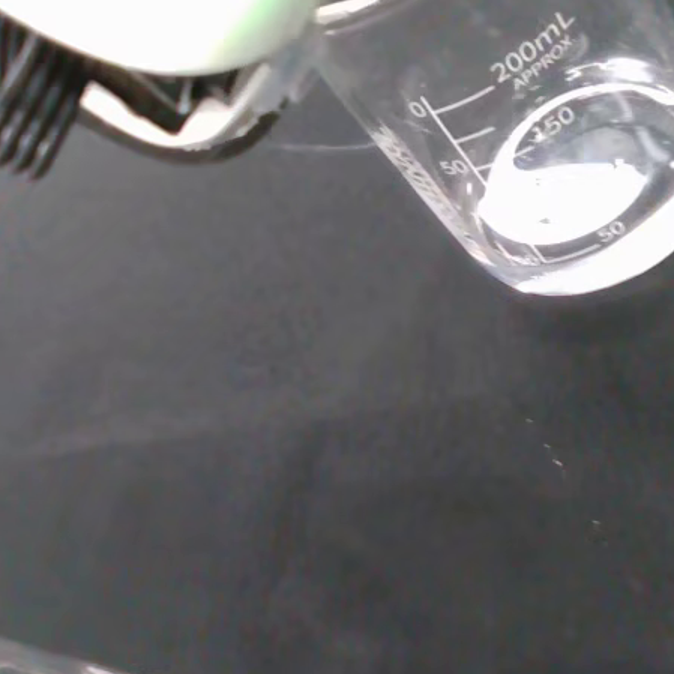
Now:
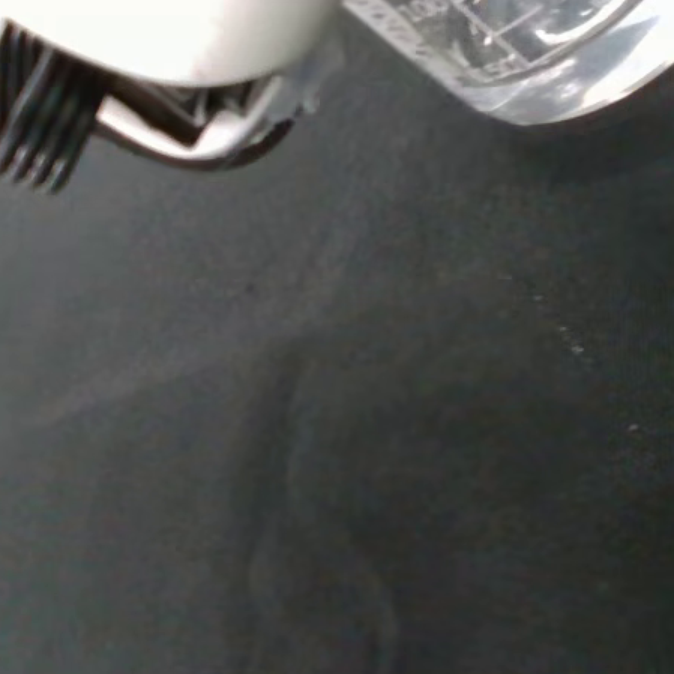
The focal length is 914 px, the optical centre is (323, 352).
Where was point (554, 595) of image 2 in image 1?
[533, 635]
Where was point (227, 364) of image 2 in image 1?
[250, 429]
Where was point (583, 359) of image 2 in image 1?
[561, 470]
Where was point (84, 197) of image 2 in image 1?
[94, 256]
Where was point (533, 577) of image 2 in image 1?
[517, 622]
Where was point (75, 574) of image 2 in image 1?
[85, 590]
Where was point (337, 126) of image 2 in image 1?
[360, 253]
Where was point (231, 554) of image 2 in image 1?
[252, 586]
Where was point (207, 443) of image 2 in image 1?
[229, 492]
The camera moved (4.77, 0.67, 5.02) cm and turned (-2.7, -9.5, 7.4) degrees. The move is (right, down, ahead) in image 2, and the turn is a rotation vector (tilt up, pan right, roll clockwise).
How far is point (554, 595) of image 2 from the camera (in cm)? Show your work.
Same point in image 1: (533, 635)
Lens distortion: small
Without the rotation = (533, 635) rotated by (2.7, 9.5, -7.4) degrees = (731, 563)
Shift in x = 731 - 554 = 177 px
Pixels from centre = 731 - 323 = 408 px
Depth = (focal length * move right - pixels from centre * move ahead) / shift = (914 * 4.77 - 408 * 5.02) / 177 = (4359.78 - 2048.16) / 177 = 2311.62 / 177 = 13.1 cm
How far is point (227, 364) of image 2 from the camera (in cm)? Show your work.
Same point in image 1: (250, 429)
Lens distortion: small
Without the rotation = (250, 429) rotated by (2.7, 9.5, -7.4) degrees = (409, 385)
Shift in x = 409 - 227 = 182 px
Pixels from centre = 409 - 323 = 86 px
Depth = (focal length * move right - pixels from centre * move ahead) / shift = (914 * 4.77 - 86 * 5.02) / 182 = (4359.78 - 431.72) / 182 = 3928.06 / 182 = 21.6 cm
